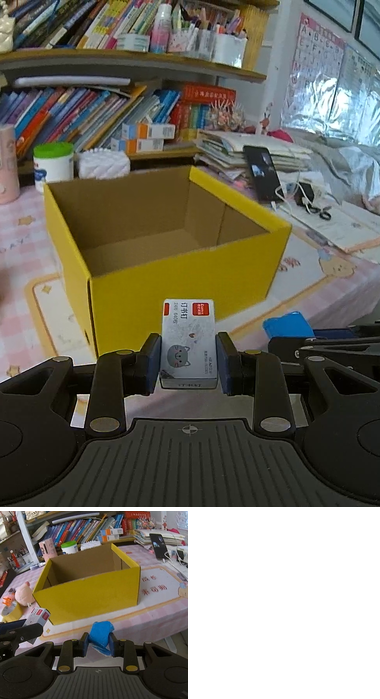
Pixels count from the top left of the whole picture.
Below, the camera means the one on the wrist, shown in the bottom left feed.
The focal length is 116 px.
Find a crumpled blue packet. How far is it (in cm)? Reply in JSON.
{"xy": [100, 634], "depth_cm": 13.5}
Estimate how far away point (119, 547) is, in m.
0.659
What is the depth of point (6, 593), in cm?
51.8
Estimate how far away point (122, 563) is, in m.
0.322
